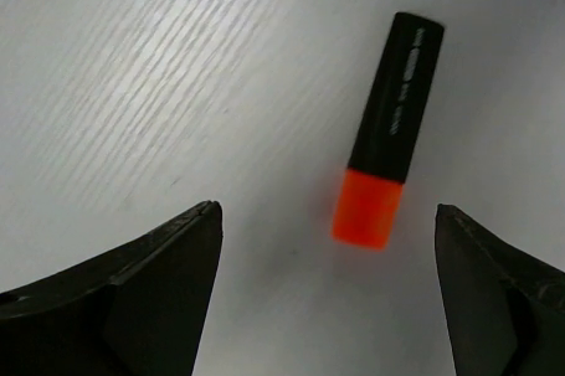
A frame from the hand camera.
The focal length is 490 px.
1. how far left-right is the orange cap relative to the hand
Tell me briefly.
Something like 16 mm to the right.
2. How far ahead of the fingertips, along the gripper's axis, is the orange cap? Tell me briefly.
Roughly 39 mm ahead of the tips.
